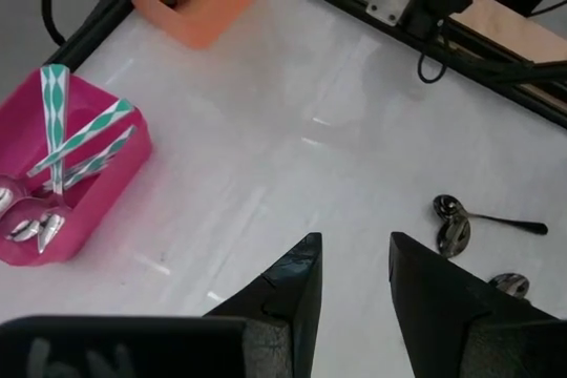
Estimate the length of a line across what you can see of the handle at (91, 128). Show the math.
Real size ≈ 12.8 cm
Edge pixels: (27, 172), (129, 103)
Apparent size = √((129 - 27)² + (172 - 103)²) = 123 px
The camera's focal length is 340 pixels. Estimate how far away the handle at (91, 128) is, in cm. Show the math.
Depth = focal length × real size / apparent size = 340 × 12.8 / 123 = 35.4 cm
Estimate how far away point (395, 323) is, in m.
0.401
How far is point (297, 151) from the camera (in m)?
0.445
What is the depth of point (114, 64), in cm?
44.1
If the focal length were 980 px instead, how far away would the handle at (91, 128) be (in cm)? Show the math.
Depth = focal length × real size / apparent size = 980 × 12.8 / 123 = 102.0 cm
